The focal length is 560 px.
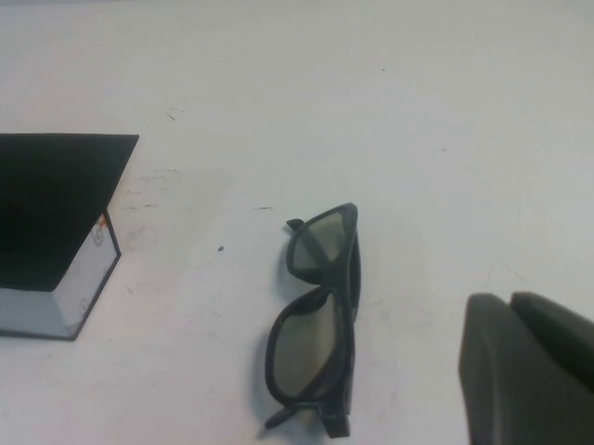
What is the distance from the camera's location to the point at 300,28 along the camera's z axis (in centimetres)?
59.8

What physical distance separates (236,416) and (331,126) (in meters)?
0.256

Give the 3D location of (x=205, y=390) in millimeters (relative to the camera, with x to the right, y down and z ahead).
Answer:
(-40, 70, 254)

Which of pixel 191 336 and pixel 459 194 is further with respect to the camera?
pixel 459 194

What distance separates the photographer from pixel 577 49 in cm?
51.5

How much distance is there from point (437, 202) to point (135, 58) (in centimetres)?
35.6

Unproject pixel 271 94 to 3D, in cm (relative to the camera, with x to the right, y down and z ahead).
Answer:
(-2.0, -12.1, 48.4)

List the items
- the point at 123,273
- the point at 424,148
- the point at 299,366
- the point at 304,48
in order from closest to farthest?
the point at 299,366 → the point at 123,273 → the point at 424,148 → the point at 304,48

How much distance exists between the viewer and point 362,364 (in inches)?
10.10

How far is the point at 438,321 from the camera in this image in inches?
10.75

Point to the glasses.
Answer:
(307, 346)

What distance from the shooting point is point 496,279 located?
292 mm

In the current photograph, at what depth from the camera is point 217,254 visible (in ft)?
1.069

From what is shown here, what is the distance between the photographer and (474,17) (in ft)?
1.942

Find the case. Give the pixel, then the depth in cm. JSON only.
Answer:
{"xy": [51, 200], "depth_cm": 30.8}

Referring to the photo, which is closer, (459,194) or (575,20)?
(459,194)

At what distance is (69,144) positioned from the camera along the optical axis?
347 mm

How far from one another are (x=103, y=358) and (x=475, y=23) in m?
0.494

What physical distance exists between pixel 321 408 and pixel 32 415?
0.424ft
